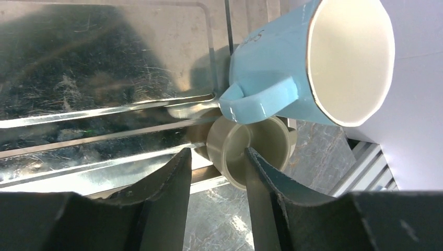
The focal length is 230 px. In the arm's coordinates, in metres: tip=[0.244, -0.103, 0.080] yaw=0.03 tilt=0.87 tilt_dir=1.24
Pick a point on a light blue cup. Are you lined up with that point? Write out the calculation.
Light blue cup: at (271, 57)
Going straight down, the gripper lands at: (190, 138)
Offset right in the image ≈ 0.032 m
Offset up in the image ≈ 0.061 m
Image right, in the arm's axes = (cos(yaw), sin(yaw)) = (cos(0.03), sin(0.03)) = (1.000, 0.030)
Image up, in the arm's axes = (-sin(yaw), cos(yaw)) = (-0.030, 1.000)
Move = offset right · image right + offset up · image up = 0.032 · (1.000, 0.030) + 0.061 · (-0.030, 1.000) = (0.030, 0.062) m
Goal = tip + move = (0.244, -0.103) + (0.030, 0.062) = (0.274, -0.041) m
Length of the move = √(0.030² + 0.062²) = 0.069 m
Lined up (within 0.02 m)? 0.069 ≥ 0.02, so no
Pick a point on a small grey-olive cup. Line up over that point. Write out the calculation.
Small grey-olive cup: at (261, 141)
Going straight down, the gripper lands at: (190, 138)
Offset right in the image ≈ 0.064 m
Offset up in the image ≈ -0.003 m
Image right, in the arm's axes = (cos(yaw), sin(yaw)) = (cos(0.03), sin(0.03)) = (1.000, 0.030)
Image up, in the arm's axes = (-sin(yaw), cos(yaw)) = (-0.030, 1.000)
Move = offset right · image right + offset up · image up = 0.064 · (1.000, 0.030) + (-0.003) · (-0.030, 1.000) = (0.064, -0.001) m
Goal = tip + move = (0.244, -0.103) + (0.064, -0.001) = (0.308, -0.104) m
Length of the move = √(0.064² + (-0.001)²) = 0.064 m
Lined up before moving (within 0.02 m)? 0.064 ≥ 0.02, so no
